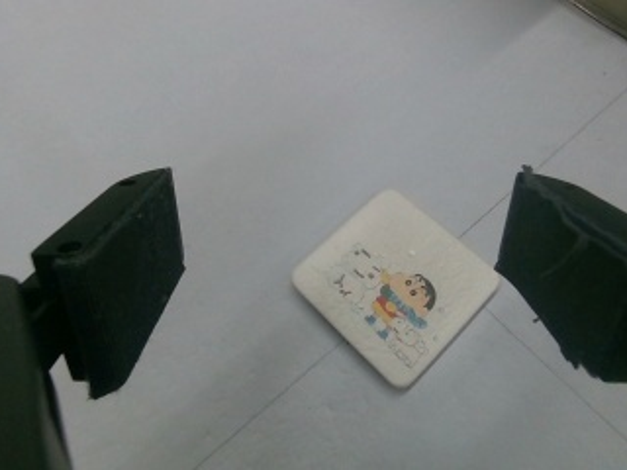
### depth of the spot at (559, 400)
Roughly 14.2 cm

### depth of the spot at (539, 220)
Roughly 8.8 cm

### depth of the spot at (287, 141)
Roughly 19.6 cm

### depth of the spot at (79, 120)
Roughly 21.1 cm

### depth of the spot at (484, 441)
Roughly 13.8 cm

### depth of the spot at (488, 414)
Roughly 14.1 cm

